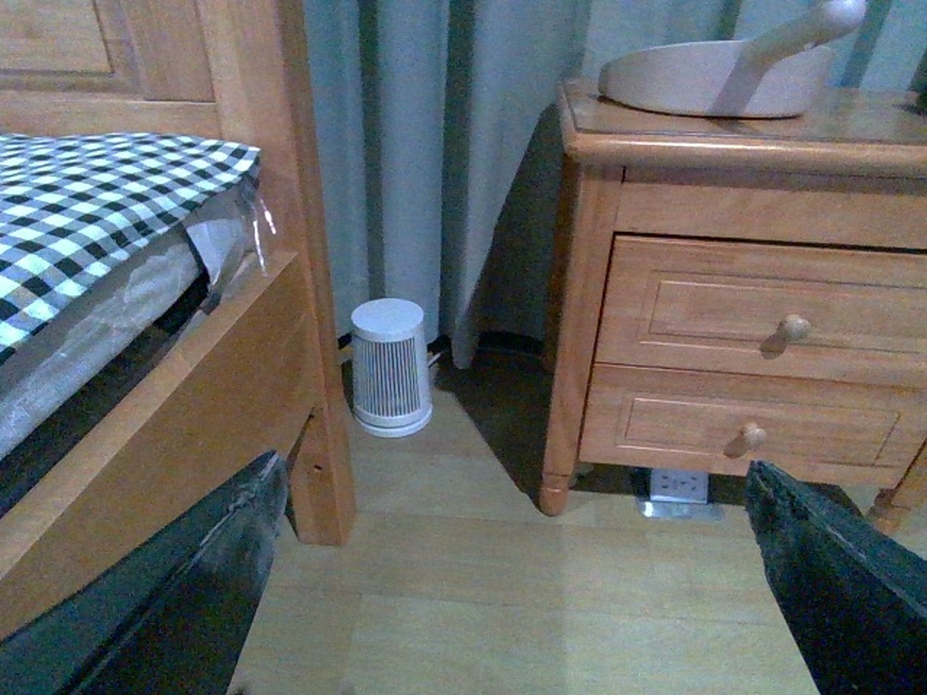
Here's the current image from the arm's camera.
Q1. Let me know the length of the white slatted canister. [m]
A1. 0.22

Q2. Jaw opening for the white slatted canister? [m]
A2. 0.12

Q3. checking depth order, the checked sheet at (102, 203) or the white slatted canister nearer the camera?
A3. checked sheet

